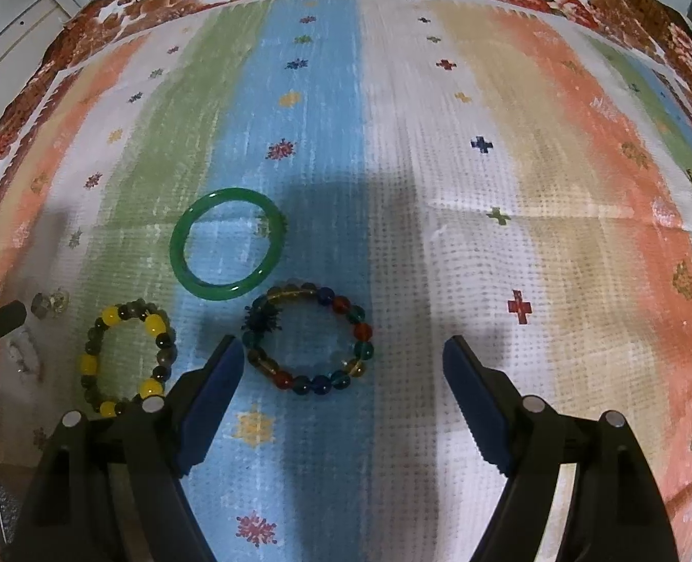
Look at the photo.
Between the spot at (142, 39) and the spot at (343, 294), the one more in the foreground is the spot at (343, 294).
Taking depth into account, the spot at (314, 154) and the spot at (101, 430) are 0.195 meters apart.
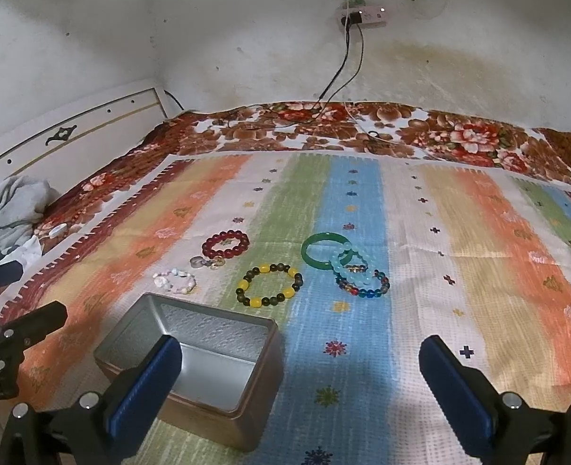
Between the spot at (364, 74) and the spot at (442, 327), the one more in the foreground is the spot at (442, 327).
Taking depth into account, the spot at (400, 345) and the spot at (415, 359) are 0.023 meters apart.
